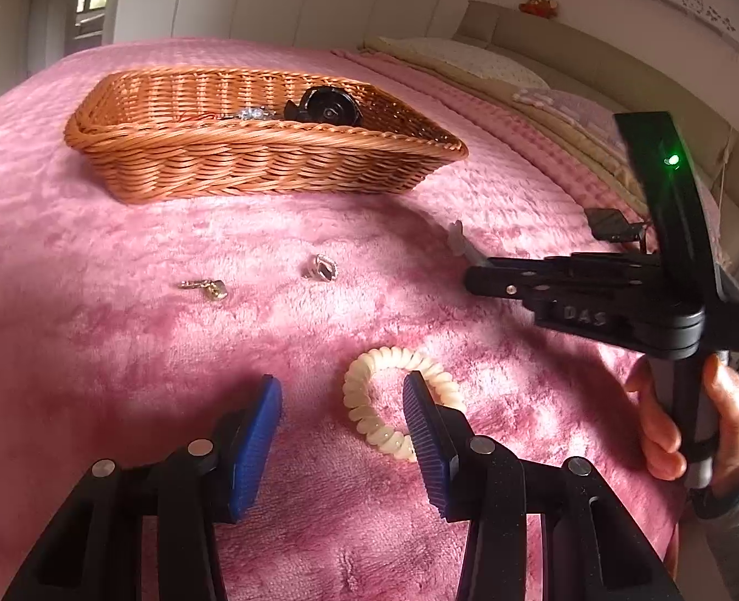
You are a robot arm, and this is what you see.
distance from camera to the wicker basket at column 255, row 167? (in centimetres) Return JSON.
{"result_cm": 18.9}
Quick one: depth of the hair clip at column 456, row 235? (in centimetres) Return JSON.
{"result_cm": 24.8}
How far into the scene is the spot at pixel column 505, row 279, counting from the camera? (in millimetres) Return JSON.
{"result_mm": 185}
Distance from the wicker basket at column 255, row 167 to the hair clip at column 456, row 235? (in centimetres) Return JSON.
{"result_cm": 15.2}
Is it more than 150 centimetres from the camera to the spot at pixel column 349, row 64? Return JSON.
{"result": false}
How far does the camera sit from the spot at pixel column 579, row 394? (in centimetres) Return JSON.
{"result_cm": 17.9}
